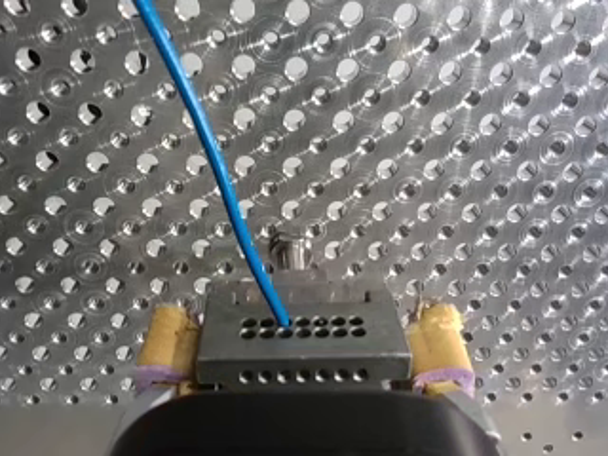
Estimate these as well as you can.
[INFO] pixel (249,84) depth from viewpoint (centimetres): 22.3
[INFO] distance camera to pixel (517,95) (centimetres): 23.2
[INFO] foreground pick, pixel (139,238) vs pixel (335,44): pixel (335,44)
